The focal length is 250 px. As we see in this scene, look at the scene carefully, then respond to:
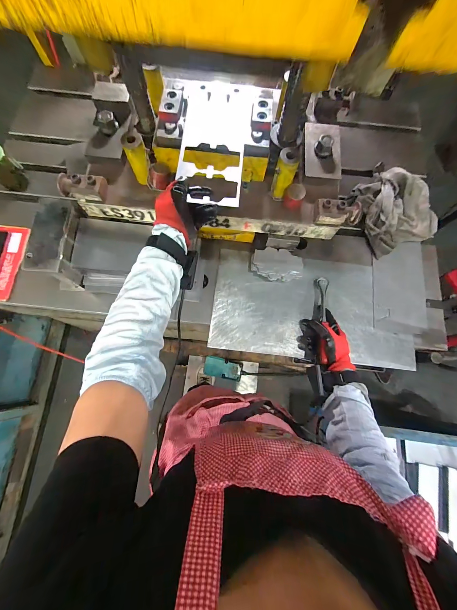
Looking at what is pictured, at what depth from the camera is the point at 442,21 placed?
13.7cm

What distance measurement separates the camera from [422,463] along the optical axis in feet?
3.864

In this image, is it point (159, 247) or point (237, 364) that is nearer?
point (159, 247)

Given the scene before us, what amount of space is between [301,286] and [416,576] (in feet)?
1.664

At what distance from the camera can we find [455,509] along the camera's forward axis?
3.639ft

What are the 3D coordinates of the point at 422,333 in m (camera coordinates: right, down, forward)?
(0.492, 0.073, 0.629)

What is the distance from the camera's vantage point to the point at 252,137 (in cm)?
48.5

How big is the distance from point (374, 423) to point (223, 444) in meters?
0.298

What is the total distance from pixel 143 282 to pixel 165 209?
136 millimetres

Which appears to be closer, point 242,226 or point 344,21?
point 344,21

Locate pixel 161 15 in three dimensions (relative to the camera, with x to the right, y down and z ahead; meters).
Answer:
(-0.039, -0.171, 0.146)

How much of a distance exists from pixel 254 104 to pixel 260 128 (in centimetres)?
6.3

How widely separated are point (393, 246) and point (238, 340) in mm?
475

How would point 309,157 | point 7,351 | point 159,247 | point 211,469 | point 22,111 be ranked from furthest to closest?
point 7,351 > point 22,111 > point 309,157 > point 159,247 > point 211,469

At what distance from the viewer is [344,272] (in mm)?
637

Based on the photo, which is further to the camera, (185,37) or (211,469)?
(211,469)

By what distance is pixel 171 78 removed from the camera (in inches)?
21.55

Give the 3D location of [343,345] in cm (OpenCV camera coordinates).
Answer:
(24.5, 8.6, 52.9)

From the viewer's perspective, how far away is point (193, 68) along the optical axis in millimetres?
557

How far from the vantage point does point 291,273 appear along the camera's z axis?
610mm

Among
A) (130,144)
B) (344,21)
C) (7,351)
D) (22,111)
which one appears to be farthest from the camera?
(7,351)

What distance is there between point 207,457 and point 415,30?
1.155 feet

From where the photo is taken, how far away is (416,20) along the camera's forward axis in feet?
0.452
